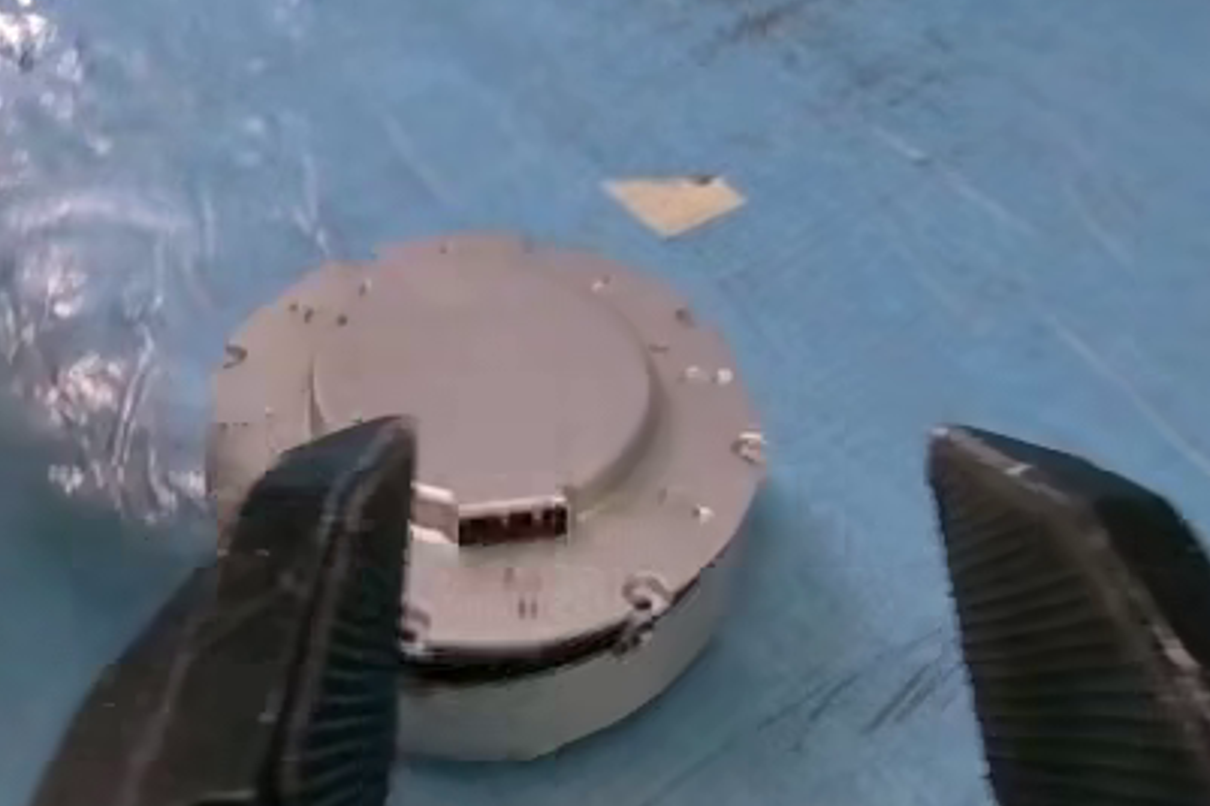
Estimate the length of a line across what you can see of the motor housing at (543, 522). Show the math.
Physical size ≈ 9.4 cm
Edges: (320, 270), (678, 674)
Apparent size = √((678 − 320)² + (674 − 270)²) = 540 px
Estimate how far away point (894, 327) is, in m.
0.259
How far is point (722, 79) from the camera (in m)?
0.329
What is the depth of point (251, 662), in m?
0.069
